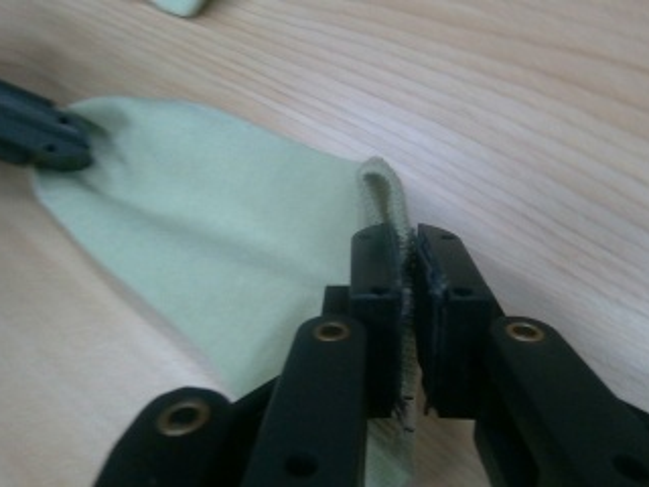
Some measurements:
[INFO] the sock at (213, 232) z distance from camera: 16.0 centimetres.
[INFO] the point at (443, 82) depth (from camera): 16.7 centimetres.
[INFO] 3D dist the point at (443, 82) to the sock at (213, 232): 10.3 centimetres.
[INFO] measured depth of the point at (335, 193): 15.2 centimetres.
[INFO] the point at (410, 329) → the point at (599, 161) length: 10.0 centimetres.
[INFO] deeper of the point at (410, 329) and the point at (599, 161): The point at (599, 161).
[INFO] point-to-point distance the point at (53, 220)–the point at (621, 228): 21.1 centimetres.
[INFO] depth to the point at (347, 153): 16.5 centimetres.
